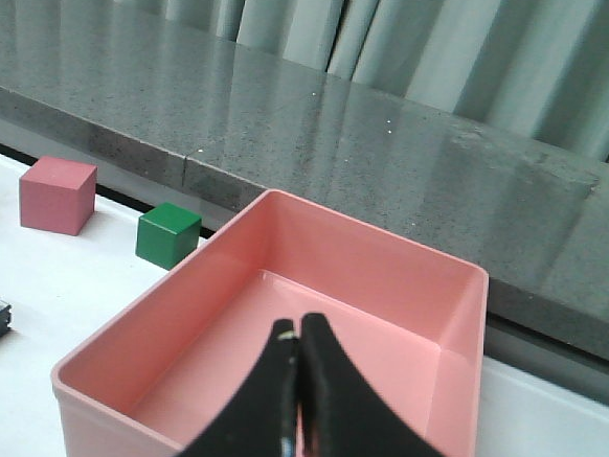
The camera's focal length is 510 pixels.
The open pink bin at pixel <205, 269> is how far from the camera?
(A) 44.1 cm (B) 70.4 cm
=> (A)
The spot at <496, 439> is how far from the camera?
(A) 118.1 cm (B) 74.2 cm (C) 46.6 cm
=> (C)
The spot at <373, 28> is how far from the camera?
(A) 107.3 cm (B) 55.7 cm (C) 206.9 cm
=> (A)
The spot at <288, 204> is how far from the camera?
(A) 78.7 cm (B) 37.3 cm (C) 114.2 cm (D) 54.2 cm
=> (D)
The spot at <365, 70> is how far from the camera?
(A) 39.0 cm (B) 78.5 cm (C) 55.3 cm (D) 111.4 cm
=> (D)
